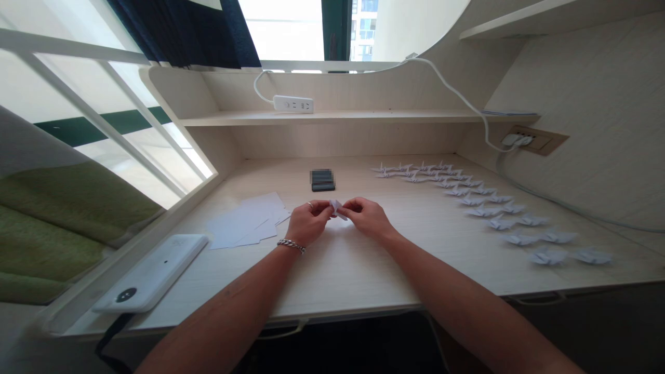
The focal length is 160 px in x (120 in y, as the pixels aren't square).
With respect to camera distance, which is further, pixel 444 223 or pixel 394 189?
pixel 394 189

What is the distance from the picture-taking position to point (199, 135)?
62.3 centimetres

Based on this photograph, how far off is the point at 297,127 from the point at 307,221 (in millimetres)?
549

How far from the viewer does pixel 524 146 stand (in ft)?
1.67

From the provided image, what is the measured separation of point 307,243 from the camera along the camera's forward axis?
0.926 ft

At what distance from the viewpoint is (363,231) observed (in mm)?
301

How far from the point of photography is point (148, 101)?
1.457 ft

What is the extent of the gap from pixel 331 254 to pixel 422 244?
18.7 cm

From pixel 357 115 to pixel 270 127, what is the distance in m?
0.35

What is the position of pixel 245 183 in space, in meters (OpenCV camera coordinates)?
(-0.310, -0.019, 0.541)

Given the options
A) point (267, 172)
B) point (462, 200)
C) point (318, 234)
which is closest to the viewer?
point (318, 234)

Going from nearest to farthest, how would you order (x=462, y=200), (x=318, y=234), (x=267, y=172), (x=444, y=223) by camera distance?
(x=318, y=234) → (x=444, y=223) → (x=462, y=200) → (x=267, y=172)

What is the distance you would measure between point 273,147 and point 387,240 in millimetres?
642

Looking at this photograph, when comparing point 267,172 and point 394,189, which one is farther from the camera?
point 267,172

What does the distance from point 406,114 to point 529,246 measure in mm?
537

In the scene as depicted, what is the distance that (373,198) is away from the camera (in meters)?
0.47

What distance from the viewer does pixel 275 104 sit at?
472mm

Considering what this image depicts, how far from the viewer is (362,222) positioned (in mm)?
303

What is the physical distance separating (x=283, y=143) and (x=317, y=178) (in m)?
0.29

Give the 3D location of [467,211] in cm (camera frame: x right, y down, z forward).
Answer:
(32.1, 8.0, 41.1)

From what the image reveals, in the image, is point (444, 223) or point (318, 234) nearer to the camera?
point (318, 234)

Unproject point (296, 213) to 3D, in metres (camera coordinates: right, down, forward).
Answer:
(-0.077, 0.062, 0.295)

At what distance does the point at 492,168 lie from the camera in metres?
0.63
